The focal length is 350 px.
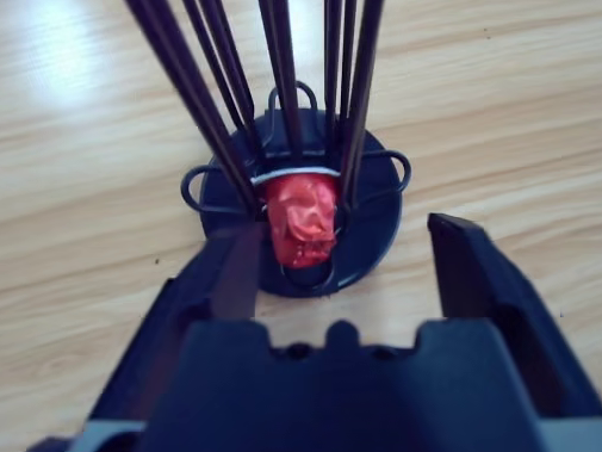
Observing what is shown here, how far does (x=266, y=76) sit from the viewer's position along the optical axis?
0.741ft

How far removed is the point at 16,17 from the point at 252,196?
0.24m

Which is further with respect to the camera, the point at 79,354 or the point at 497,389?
the point at 79,354

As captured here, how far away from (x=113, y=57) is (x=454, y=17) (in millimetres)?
222

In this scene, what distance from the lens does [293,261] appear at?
5.58 inches

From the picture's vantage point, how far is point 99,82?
0.756ft

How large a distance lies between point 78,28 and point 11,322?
0.18 metres

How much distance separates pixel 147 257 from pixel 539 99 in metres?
0.25

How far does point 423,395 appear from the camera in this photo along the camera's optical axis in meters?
0.05

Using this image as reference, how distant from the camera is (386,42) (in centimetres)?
23.1

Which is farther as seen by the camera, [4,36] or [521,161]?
[4,36]

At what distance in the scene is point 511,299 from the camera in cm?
7.1

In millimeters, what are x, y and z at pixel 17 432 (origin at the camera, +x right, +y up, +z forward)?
(-134, -97, 174)

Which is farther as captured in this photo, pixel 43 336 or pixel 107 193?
pixel 107 193

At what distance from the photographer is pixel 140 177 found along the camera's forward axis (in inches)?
8.29

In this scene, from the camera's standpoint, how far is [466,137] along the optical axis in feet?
0.68

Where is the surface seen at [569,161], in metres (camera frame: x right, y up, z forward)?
(0.163, 0.040, 0.200)

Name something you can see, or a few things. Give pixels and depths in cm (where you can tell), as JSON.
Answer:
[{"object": "black wire holder", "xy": [367, 216]}, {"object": "red capsule", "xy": [304, 221], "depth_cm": 12.0}]
